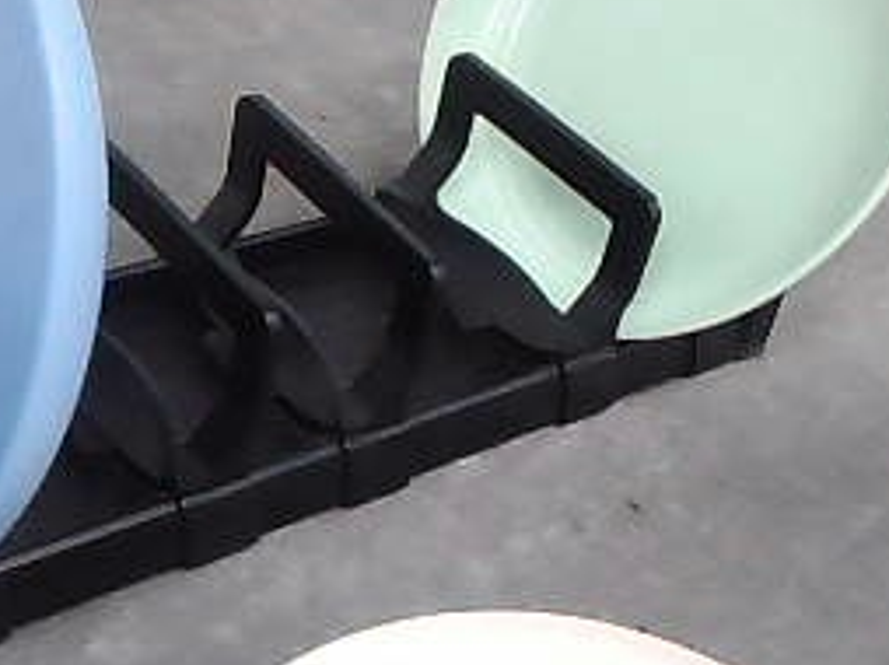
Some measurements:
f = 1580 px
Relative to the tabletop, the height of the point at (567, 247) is 3 cm.
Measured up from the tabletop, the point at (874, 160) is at 10 cm.
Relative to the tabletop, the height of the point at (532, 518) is 0 cm.
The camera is 34 cm above the tabletop.
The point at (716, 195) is 6 cm above the tabletop.
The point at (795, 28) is 11 cm above the tabletop.
